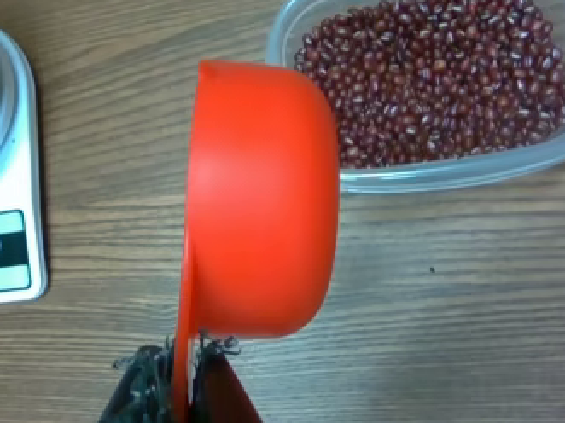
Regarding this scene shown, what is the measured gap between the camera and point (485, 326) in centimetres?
33.6

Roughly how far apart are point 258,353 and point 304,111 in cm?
27.6

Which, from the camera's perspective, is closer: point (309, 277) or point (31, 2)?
point (309, 277)

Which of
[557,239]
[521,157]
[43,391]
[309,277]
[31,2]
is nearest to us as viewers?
[309,277]

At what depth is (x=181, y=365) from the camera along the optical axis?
79 millimetres

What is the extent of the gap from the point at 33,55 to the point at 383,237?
28.8 centimetres

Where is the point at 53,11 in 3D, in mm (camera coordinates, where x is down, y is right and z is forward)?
(-155, -176, 398)

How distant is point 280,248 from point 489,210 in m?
0.277

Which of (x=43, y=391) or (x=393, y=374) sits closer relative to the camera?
(x=393, y=374)

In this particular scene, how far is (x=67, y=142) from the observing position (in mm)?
385

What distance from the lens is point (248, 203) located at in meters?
0.089

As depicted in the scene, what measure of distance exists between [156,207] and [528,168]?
0.722 ft

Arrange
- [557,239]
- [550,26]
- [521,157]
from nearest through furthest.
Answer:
[521,157], [550,26], [557,239]

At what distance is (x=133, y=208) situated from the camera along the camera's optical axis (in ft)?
1.221

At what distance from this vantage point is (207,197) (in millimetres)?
88

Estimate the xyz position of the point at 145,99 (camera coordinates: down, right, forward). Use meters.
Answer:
(-0.079, -0.097, 0.380)

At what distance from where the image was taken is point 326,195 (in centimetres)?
9.6

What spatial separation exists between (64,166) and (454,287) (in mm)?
269

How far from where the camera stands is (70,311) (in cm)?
37.1

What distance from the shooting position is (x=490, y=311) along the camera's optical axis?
337 millimetres

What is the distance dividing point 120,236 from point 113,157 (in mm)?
56

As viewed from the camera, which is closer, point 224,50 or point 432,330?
point 432,330

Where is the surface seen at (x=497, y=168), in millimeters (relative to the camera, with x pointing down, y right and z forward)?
(-21, 98, 276)
